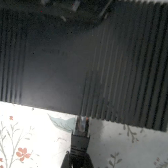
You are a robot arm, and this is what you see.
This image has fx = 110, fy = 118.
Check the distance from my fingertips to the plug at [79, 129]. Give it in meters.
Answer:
Around 0.030 m, I'd say.
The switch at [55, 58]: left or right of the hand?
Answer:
Looks like left.
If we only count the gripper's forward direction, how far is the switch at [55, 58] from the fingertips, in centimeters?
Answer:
Around 1.3 cm forward.
